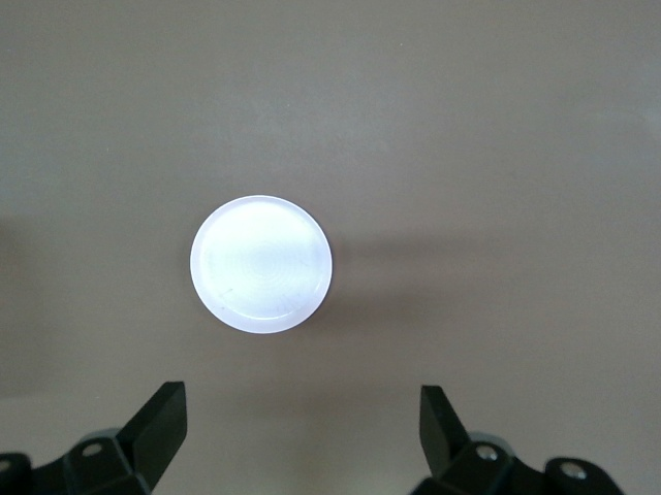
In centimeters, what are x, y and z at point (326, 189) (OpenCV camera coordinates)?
(-0.8, -7.9, 52.4)

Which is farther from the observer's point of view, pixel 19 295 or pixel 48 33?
pixel 19 295

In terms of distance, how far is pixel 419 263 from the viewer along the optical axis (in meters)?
0.542

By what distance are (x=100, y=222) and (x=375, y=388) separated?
0.440 metres

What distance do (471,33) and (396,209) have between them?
9.37 inches

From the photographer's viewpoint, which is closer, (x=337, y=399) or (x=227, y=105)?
(x=227, y=105)

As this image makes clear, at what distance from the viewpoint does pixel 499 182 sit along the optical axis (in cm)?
52.6

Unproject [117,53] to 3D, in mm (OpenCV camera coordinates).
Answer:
(-269, -245, 494)

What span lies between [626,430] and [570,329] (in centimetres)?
18.2

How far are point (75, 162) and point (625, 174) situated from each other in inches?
28.45

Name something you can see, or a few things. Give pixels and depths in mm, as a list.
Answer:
- round white plate (262,265): 536 mm

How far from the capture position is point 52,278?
54.0 cm

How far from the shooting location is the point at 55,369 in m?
0.561

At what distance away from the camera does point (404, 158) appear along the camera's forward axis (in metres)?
0.519

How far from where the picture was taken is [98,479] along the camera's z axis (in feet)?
0.313

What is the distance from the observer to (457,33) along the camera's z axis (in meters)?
0.495

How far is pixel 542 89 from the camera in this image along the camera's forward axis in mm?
507
